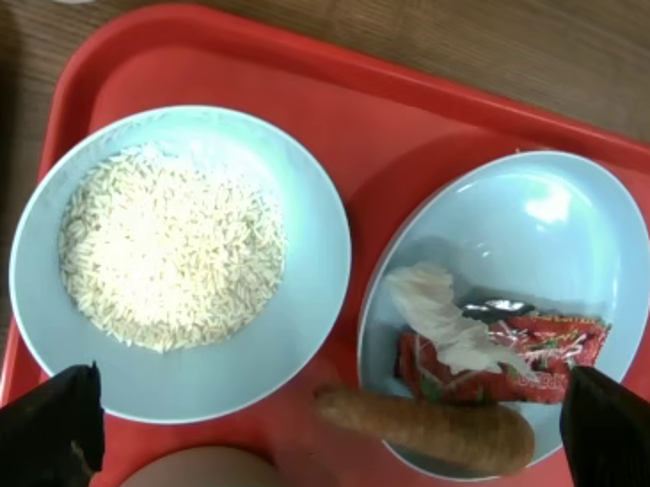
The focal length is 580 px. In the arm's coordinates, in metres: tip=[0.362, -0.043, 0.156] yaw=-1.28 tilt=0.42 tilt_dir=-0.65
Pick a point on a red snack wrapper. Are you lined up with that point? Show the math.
Red snack wrapper: at (554, 340)
Where the gripper would land: (204, 198)
Offset right in the picture ≈ 0.190 m
Offset up in the picture ≈ -0.093 m
Picture right, in the arm's axes = (cos(yaw), sin(yaw)) = (cos(-1.28), sin(-1.28)) = (0.287, -0.958)
Picture up, in the arm's axes = (-sin(yaw), cos(yaw)) = (0.958, 0.287)
Move = offset right × picture right + offset up × picture up = 0.190 × (0.287, -0.958) + (-0.093) × (0.958, 0.287) = (-0.035, -0.209) m
Goal = tip + move = (0.362, -0.043) + (-0.035, -0.209) = (0.327, -0.252) m
Distance to move = √((-0.035)² + (-0.209)²) = 0.212 m
Lined up (within 0.02 m)? 0.212 ≥ 0.02, so no
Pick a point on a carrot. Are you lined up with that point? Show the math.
Carrot: at (471, 436)
Where the gripper would land: (204, 198)
Offset right in the picture ≈ 0.121 m
Offset up in the picture ≈ -0.121 m
Picture right, in the arm's axes = (cos(yaw), sin(yaw)) = (cos(-1.28), sin(-1.28)) = (0.287, -0.958)
Picture up, in the arm's axes = (-sin(yaw), cos(yaw)) = (0.958, 0.287)
Move = offset right × picture right + offset up × picture up = 0.121 × (0.287, -0.958) + (-0.121) × (0.958, 0.287) = (-0.081, -0.151) m
Goal = tip + move = (0.362, -0.043) + (-0.081, -0.151) = (0.281, -0.194) m
Distance to move = √((-0.081)² + (-0.151)²) = 0.171 m
Lined up (within 0.02 m)? 0.171 ≥ 0.02, so no
